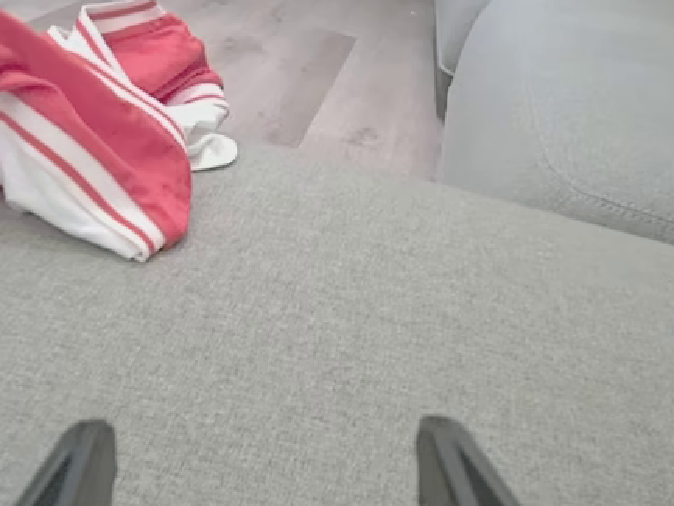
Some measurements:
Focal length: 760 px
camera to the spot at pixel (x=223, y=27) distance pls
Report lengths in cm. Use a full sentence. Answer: The camera is separated from the spot at pixel (x=223, y=27) by 216.7 centimetres.
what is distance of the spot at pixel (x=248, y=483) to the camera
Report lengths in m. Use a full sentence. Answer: Along the camera's viewing axis, the spot at pixel (x=248, y=483) is 0.209 metres out.
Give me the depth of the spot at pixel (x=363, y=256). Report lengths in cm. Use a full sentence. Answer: Looking through the camera, the spot at pixel (x=363, y=256) is about 34.0 centimetres away.
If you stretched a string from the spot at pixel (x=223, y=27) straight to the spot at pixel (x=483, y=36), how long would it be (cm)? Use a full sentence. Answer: Measured point to point, the spot at pixel (x=223, y=27) and the spot at pixel (x=483, y=36) are 97.4 centimetres apart.
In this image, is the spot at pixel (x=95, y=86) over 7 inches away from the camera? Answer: yes
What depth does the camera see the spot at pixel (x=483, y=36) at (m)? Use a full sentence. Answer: Looking through the camera, the spot at pixel (x=483, y=36) is about 1.407 metres away.
